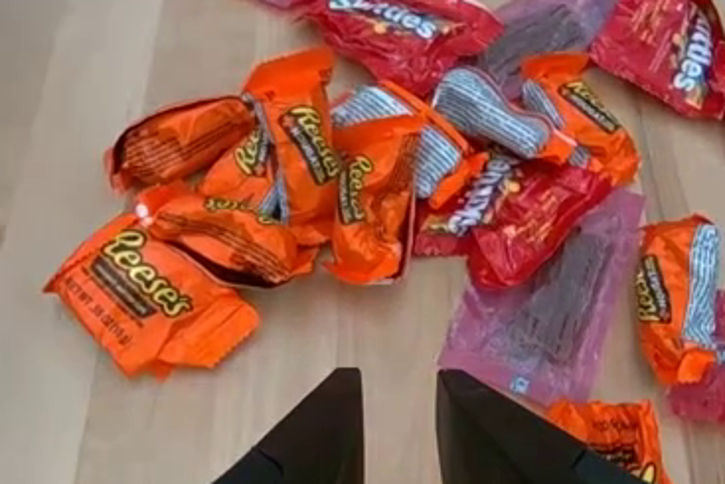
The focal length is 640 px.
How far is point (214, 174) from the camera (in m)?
0.27
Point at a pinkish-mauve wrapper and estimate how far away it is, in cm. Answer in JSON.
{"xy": [484, 352], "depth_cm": 26.2}
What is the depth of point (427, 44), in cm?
30.1
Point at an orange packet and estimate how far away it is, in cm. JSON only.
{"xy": [168, 321], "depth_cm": 24.2}
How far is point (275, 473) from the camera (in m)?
0.07
